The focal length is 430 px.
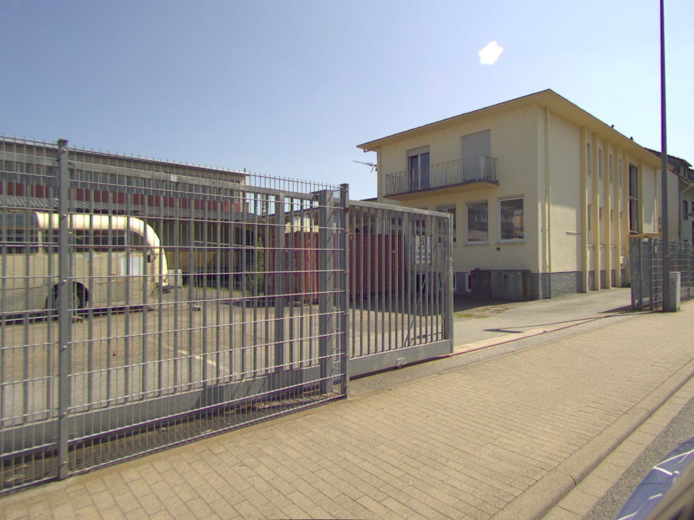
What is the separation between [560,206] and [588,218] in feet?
8.75

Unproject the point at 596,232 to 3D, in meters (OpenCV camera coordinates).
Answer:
(11.47, -1.22, 20.62)

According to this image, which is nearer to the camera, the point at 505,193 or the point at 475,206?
the point at 505,193

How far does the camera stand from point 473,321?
433 inches

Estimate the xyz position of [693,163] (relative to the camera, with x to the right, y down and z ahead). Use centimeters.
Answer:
(2804, -756, 3668)

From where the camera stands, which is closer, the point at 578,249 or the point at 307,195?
the point at 307,195

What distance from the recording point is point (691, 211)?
31.0 metres

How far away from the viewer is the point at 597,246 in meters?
20.5

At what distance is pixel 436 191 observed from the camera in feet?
61.4

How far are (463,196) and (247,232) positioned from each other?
1598 centimetres

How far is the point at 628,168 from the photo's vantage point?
2387 centimetres

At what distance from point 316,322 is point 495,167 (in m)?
10.7

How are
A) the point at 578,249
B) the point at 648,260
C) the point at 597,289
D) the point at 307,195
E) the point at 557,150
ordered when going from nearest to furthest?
the point at 307,195 < the point at 648,260 < the point at 557,150 < the point at 578,249 < the point at 597,289

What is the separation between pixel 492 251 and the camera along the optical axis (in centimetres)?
1782

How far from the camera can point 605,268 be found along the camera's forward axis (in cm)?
2140

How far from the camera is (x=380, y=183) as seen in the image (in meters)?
21.9

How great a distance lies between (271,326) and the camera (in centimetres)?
947

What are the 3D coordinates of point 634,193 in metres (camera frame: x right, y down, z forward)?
(16.31, -3.67, 25.55)

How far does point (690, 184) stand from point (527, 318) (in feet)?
111

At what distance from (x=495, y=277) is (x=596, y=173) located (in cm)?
825

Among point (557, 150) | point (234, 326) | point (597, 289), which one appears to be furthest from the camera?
point (597, 289)

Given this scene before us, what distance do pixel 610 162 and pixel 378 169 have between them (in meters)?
11.2

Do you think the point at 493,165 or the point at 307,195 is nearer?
the point at 307,195
